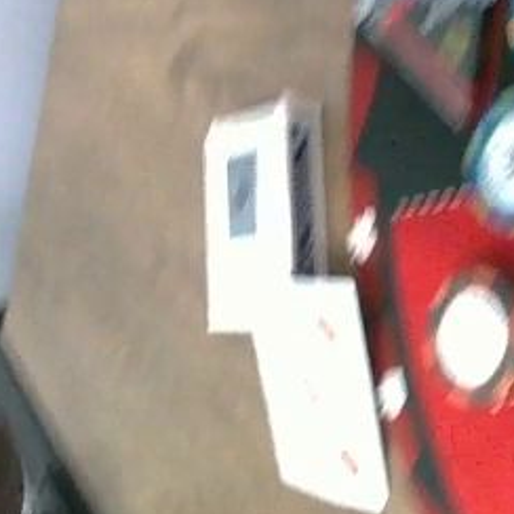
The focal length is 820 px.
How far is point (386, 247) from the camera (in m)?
0.309
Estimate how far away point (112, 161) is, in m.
0.518
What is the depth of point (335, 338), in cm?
31.1
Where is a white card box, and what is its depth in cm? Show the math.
Pixel: (262, 150)
Edges: (262, 106), (267, 313)
Size in the image = sqrt((267 - 262)^2 + (313 - 106)^2) = 207 px
Actual size ≈ 8.6 cm
Distance = focal length * actual size / size in the image = 820 * 8.6 / 207 = 34.1 cm
